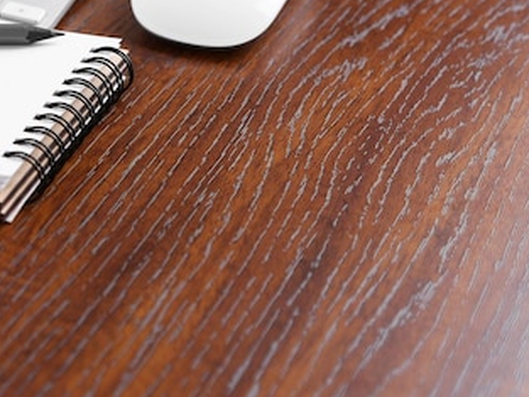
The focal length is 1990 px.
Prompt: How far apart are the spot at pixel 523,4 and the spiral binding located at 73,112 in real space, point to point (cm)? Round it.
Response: 20 centimeters

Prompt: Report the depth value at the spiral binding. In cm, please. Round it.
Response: 65 centimeters

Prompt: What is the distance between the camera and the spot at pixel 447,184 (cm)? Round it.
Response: 65 centimeters

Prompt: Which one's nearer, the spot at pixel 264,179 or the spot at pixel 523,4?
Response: The spot at pixel 264,179

